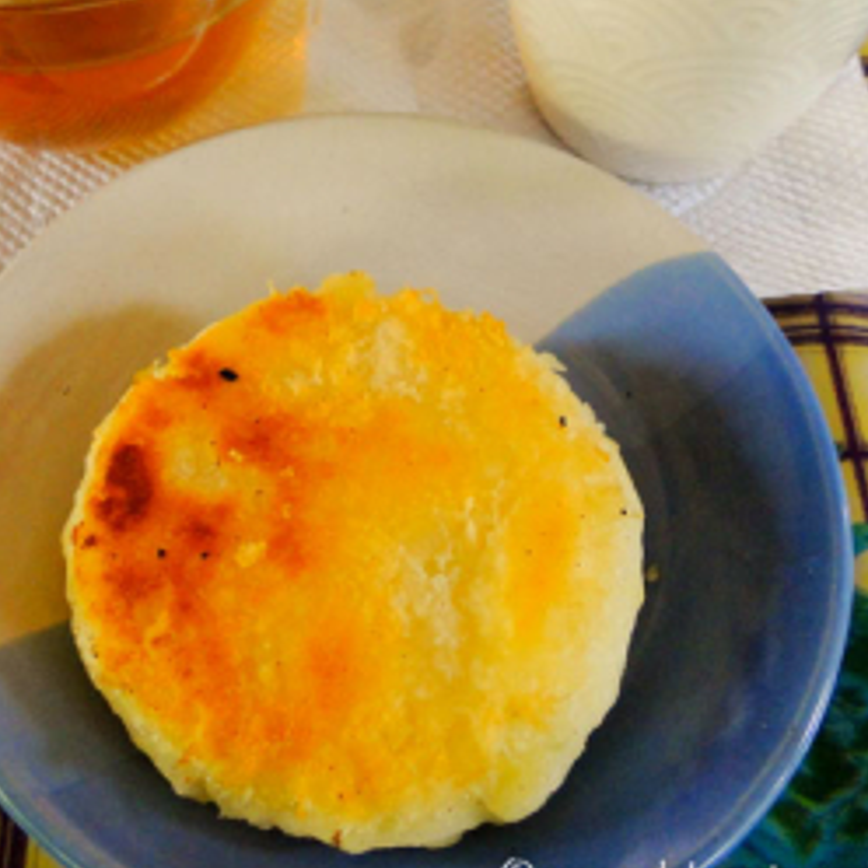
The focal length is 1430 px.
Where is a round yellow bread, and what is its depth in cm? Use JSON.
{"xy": [358, 568], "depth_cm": 20.9}
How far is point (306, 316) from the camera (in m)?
0.233
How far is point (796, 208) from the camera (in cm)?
28.0
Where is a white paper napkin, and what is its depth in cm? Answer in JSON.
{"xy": [369, 47], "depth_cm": 30.0}
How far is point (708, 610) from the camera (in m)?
0.220
